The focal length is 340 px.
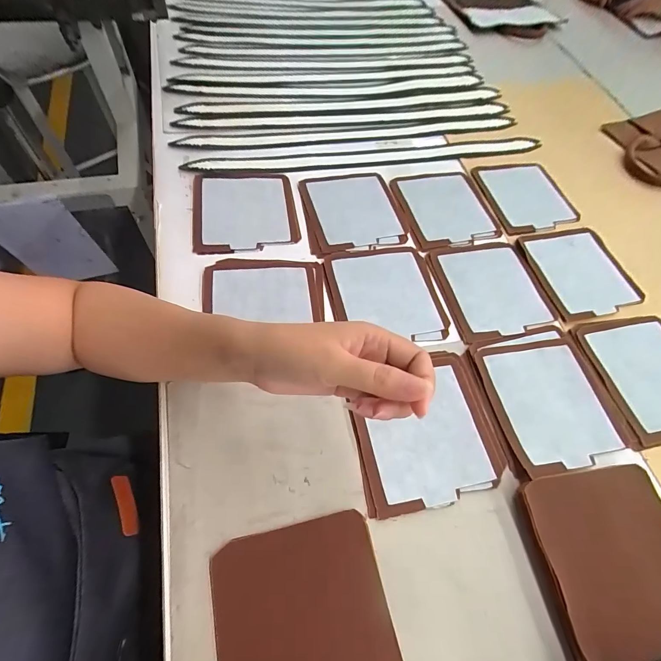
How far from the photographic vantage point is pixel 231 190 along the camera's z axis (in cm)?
44.9

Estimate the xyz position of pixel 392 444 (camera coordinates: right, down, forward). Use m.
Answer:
(0.057, 0.108, 0.318)

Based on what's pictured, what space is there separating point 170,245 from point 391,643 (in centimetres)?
43.1

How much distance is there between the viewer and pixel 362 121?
544mm

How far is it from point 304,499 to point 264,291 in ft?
0.777

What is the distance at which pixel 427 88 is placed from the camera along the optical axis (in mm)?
578

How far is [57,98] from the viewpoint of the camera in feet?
3.474

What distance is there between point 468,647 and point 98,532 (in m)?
0.334

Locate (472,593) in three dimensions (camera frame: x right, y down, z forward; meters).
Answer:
(0.114, 0.213, 0.273)

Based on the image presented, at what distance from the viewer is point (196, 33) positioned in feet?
1.899

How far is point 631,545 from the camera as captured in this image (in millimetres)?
295

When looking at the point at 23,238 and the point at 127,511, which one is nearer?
the point at 127,511

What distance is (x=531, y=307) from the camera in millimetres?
414

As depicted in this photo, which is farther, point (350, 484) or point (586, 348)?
point (586, 348)

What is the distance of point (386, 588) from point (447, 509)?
0.269ft

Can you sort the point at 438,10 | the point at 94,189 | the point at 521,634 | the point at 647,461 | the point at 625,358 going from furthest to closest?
the point at 438,10
the point at 94,189
the point at 625,358
the point at 647,461
the point at 521,634

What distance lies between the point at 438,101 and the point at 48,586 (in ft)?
2.462

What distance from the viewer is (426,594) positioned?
0.884ft

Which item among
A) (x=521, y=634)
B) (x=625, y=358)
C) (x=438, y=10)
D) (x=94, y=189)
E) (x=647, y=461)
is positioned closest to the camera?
(x=521, y=634)

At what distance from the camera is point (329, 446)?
314mm

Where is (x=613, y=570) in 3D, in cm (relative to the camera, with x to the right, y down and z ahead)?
(23.3, 19.8, 28.4)

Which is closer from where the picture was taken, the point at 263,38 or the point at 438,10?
the point at 263,38

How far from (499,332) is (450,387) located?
0.098m
